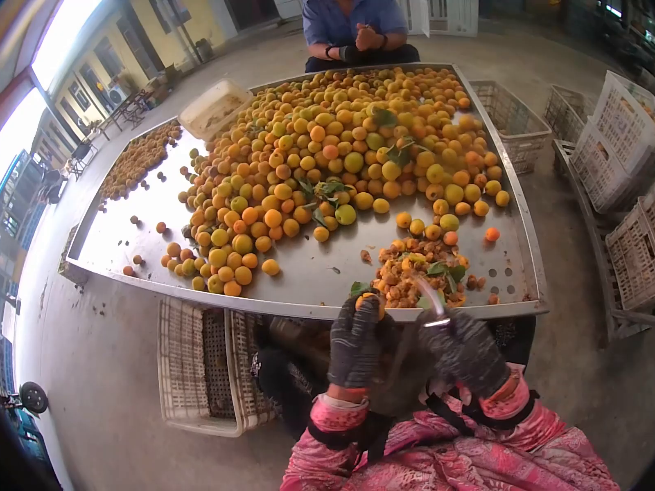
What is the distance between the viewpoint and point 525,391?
194mm

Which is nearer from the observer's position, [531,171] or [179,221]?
[179,221]

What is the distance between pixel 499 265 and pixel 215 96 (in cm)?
131.9

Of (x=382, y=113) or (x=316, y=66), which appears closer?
(x=382, y=113)

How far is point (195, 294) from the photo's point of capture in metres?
0.539

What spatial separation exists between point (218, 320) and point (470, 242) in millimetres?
965

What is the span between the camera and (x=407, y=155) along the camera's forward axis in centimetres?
53.0

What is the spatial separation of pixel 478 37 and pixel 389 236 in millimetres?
2907

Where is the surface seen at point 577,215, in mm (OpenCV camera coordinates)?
(1013, -104, 630)

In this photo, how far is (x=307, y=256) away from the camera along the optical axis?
618 mm

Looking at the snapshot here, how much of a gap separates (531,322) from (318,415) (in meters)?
0.443

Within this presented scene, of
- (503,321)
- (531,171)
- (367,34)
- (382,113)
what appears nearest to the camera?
(503,321)

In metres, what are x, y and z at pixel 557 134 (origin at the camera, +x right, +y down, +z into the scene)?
(1.292, -0.613, 0.856)

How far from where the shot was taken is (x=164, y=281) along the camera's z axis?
2.133ft

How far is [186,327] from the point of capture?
859 mm

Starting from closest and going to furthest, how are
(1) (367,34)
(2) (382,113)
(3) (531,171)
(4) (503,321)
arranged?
(4) (503,321) → (2) (382,113) → (1) (367,34) → (3) (531,171)

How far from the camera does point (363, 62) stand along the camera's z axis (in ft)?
2.699

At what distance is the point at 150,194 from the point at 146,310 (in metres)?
0.662

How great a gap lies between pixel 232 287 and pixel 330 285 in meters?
0.228

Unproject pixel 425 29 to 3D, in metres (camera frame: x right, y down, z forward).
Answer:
(0.913, -2.085, 1.607)

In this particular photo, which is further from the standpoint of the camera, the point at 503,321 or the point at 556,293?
the point at 556,293

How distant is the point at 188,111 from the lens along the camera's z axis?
0.953 m

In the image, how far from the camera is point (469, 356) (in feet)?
0.715
